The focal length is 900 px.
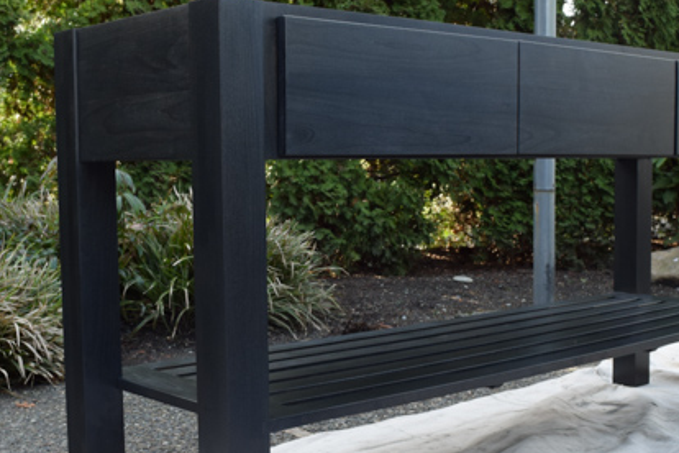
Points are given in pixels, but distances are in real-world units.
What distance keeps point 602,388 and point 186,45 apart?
2173 millimetres

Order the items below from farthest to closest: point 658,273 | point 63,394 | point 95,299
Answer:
point 658,273 → point 63,394 → point 95,299

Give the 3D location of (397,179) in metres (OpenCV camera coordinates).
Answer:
(0.38, -0.31, 5.91)

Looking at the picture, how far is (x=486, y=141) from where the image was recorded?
2023 mm

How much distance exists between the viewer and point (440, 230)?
6409mm

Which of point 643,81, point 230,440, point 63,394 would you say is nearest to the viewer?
point 230,440

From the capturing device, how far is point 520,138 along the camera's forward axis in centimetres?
211

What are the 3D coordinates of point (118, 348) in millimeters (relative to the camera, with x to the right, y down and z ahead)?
(-515, 286, 2118)

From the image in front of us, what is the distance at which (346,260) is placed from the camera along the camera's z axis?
19.0 ft

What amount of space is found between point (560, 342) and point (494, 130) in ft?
2.19

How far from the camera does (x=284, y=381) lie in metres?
2.06

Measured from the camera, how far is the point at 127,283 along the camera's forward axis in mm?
4193

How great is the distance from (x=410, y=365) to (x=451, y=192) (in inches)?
161

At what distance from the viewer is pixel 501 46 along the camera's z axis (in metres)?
2.06

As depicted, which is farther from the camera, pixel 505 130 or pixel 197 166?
pixel 505 130

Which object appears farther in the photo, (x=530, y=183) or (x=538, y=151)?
(x=530, y=183)

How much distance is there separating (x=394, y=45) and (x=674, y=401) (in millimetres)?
1882

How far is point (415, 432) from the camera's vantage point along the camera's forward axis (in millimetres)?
2805

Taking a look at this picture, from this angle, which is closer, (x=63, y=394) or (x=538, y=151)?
(x=538, y=151)

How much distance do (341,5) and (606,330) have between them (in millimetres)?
3711

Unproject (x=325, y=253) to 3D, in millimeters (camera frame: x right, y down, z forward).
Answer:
(-86, 171, 5659)

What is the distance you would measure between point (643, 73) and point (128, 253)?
2.71 meters

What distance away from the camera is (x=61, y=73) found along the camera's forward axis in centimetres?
207
